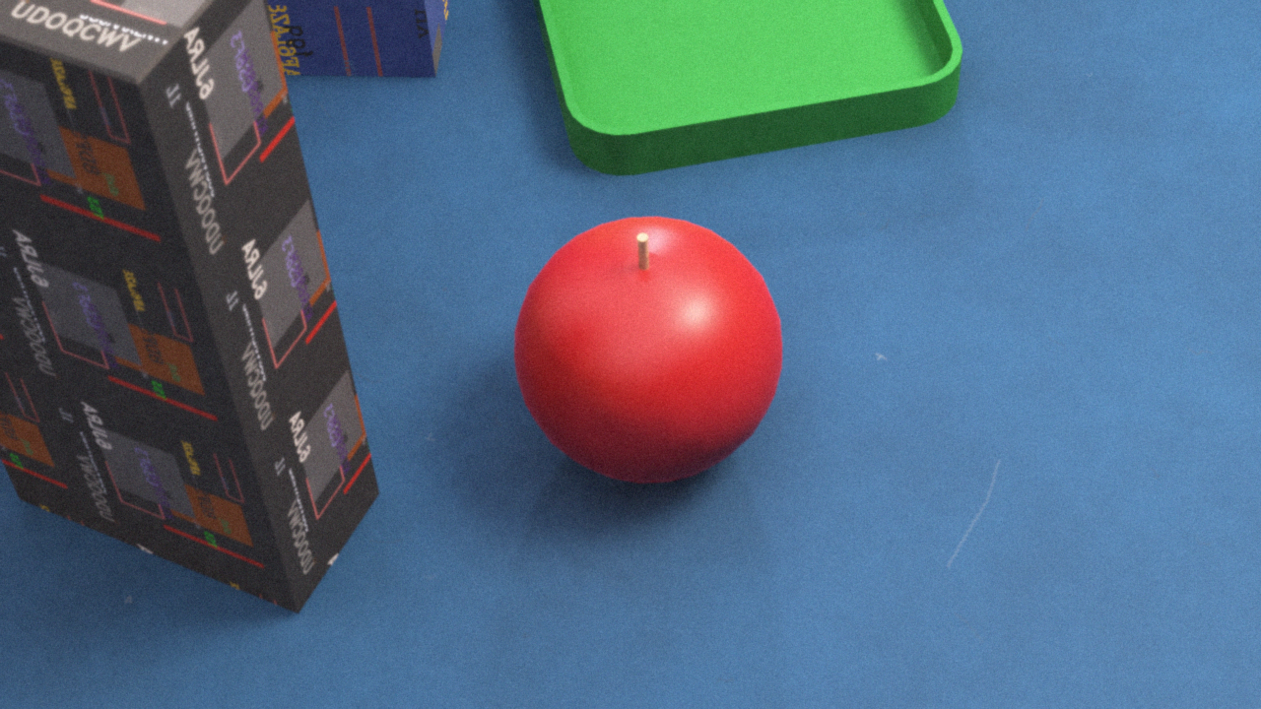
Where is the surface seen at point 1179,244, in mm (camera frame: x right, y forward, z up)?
(151, 564, 30)

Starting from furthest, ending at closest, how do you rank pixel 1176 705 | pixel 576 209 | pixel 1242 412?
1. pixel 576 209
2. pixel 1242 412
3. pixel 1176 705

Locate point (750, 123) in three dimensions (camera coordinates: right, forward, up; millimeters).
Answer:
(34, 583, 65)

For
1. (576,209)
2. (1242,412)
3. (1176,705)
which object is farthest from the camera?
(576,209)

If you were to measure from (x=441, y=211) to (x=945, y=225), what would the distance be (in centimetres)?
14.2

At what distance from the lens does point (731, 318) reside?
483 mm

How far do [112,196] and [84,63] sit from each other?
0.035 meters

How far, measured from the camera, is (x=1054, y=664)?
482 mm

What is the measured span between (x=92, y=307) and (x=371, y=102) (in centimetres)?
19.6

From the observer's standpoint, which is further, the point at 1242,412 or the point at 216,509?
the point at 1242,412

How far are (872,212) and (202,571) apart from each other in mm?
209

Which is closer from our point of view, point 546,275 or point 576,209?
point 546,275

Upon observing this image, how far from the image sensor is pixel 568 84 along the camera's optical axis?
1.939ft

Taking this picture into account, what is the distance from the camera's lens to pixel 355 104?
613 millimetres

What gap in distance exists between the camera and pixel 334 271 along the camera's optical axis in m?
0.570

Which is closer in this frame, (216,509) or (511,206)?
(216,509)

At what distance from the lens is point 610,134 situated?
0.577 m

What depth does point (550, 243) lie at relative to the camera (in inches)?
22.59

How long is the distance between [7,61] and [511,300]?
204 mm

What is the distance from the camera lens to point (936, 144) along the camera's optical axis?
593 millimetres

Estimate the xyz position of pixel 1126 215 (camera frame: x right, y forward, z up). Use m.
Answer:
(0.138, 0.572, 0.039)

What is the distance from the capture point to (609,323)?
0.479 m

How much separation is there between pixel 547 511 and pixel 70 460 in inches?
4.58
